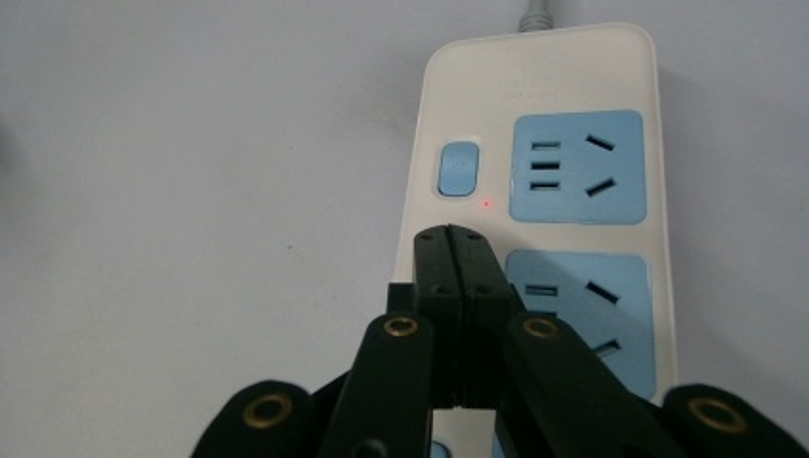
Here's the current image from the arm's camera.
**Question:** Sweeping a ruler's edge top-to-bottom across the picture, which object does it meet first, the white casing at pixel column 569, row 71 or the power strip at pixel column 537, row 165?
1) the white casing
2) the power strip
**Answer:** 1) the white casing

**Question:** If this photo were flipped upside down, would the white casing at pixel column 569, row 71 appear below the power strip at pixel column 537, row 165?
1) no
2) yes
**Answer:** 2) yes

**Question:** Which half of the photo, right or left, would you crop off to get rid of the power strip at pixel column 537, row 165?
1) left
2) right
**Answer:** 2) right

